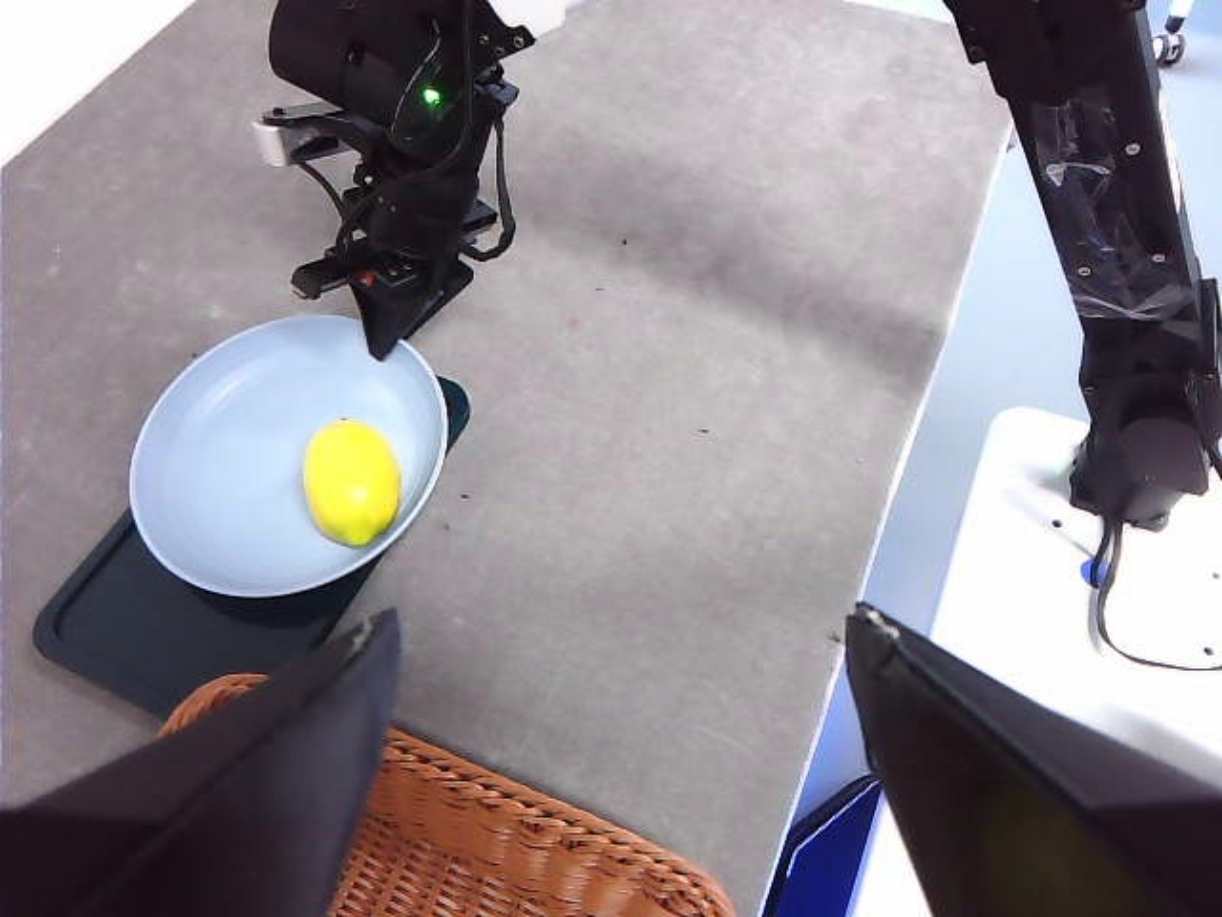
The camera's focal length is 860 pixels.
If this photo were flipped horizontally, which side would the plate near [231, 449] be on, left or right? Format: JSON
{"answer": "right"}
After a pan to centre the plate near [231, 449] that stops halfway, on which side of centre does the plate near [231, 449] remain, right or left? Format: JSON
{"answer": "left"}
